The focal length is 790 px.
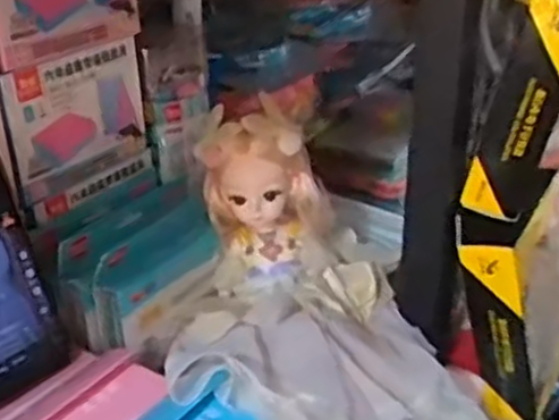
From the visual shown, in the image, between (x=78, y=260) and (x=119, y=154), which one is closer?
(x=78, y=260)

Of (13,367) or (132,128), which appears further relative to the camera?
(132,128)

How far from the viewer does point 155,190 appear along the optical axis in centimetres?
64.5

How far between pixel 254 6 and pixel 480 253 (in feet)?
2.011

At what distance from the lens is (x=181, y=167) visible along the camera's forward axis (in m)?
0.648

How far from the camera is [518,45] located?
50.7cm

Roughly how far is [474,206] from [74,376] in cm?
29.5

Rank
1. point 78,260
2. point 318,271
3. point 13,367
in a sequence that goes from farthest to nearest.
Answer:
point 318,271
point 78,260
point 13,367

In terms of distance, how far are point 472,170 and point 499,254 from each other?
6.0 centimetres

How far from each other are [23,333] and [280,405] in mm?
176

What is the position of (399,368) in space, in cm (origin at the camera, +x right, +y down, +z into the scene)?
(7.7, 10.4, 52.7)

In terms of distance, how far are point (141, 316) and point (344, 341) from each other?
14.2cm

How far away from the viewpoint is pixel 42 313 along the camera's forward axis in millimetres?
513

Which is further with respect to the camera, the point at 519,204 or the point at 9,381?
the point at 519,204

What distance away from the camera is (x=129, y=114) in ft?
1.985

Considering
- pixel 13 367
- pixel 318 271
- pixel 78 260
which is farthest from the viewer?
pixel 318 271

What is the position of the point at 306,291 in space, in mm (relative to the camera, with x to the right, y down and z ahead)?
(19, 59, 580)

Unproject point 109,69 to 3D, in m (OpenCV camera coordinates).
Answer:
(-0.126, -0.104, 0.576)

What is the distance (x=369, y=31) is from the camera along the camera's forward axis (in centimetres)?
94.2

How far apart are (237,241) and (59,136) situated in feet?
0.505

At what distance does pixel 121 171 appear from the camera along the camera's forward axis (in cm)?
61.1

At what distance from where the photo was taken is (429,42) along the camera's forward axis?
0.534 metres

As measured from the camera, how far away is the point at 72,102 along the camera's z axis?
554mm
